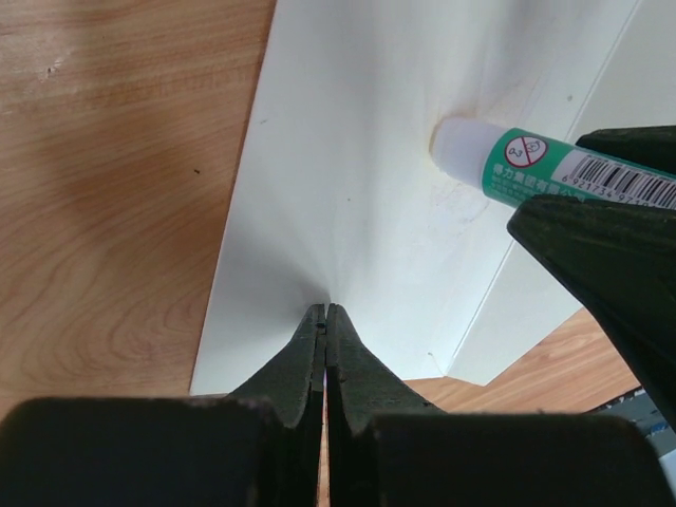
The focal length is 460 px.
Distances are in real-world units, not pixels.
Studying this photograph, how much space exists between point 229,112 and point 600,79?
122 mm

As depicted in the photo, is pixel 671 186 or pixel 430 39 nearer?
pixel 671 186

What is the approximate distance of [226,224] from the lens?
12.3 cm

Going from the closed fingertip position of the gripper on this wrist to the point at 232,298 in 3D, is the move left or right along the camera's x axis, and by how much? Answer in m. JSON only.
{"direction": "left", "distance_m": 0.027}

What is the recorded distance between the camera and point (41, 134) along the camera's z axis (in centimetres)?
9.6

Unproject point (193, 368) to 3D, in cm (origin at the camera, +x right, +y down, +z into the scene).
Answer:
(-4.6, 3.6, 14.4)

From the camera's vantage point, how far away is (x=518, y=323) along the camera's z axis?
205mm

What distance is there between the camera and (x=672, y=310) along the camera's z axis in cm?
8.7

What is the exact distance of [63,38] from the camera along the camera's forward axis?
0.089m

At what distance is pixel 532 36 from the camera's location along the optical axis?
0.433 ft

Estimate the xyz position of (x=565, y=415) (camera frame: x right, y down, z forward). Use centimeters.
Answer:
(1.7, 1.2, 3.3)

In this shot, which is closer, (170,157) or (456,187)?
(170,157)

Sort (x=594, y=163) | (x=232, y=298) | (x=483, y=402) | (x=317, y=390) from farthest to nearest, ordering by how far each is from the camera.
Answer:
(x=483, y=402) → (x=232, y=298) → (x=594, y=163) → (x=317, y=390)

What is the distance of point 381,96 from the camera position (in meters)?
0.123

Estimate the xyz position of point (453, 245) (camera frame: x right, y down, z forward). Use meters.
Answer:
(0.041, -0.003, 0.163)

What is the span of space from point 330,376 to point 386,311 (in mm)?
80

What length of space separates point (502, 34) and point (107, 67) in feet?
0.334

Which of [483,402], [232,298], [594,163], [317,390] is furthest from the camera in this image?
[483,402]

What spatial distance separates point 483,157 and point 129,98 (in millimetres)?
87

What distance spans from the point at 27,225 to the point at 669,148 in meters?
0.144

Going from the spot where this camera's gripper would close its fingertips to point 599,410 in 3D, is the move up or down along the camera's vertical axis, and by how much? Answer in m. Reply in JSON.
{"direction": "down", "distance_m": 0.082}

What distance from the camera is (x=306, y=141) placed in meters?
0.120

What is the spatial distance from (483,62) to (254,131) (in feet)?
0.223

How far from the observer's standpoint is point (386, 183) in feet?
0.451

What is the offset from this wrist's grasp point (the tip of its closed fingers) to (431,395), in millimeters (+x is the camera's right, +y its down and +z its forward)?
(47, 46, 58)

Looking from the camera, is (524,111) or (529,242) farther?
(524,111)

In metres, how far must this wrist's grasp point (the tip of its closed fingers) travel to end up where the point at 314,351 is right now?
0.048
